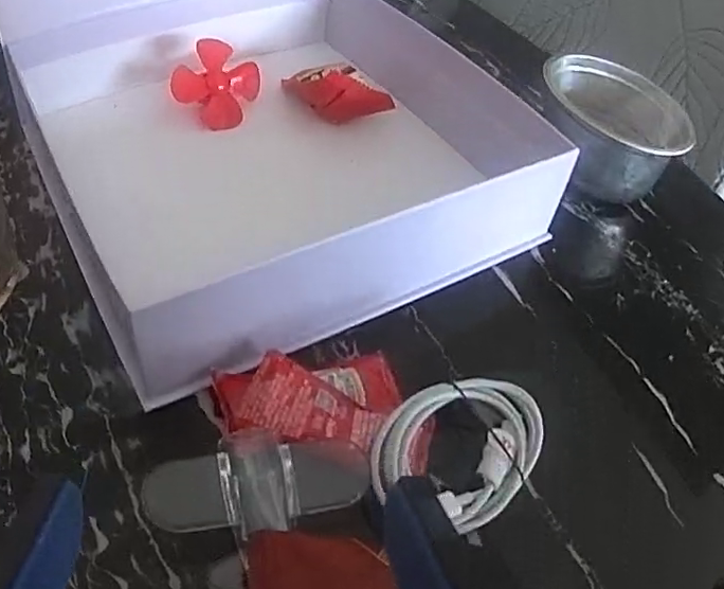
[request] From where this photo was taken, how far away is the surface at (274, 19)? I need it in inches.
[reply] Looks like 15.9 inches.
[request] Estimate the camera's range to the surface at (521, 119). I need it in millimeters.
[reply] It's 322 millimeters away.
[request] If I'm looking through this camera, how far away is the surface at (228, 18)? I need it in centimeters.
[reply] The surface at (228, 18) sits about 38.5 centimeters away.
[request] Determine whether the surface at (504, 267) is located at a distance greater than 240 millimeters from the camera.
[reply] yes
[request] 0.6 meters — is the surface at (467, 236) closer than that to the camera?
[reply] yes
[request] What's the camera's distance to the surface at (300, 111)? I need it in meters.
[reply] It's about 0.378 meters away.
